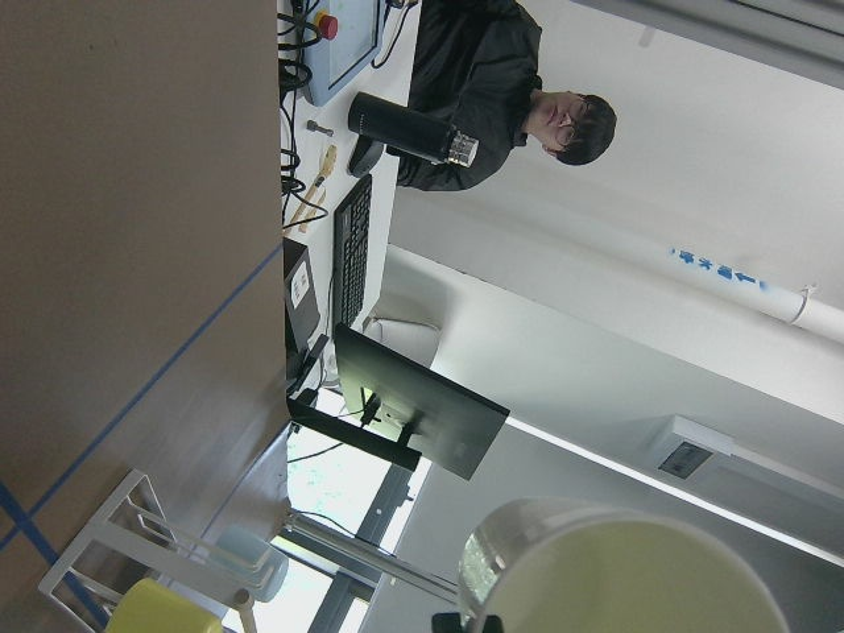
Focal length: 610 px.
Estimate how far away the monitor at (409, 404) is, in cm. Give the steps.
Actual size ~ 31.0 cm
Endpoints: (338, 367), (489, 445)
Size in pixels = sqrt((489 - 338)**2 + (445 - 367)**2) = 170 px
Depth = focal length * actual size / size in pixels = 610 * 31.0 / 170 = 111.2 cm
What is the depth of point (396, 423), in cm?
123.9
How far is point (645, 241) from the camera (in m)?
2.429
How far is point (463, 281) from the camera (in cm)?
242.6
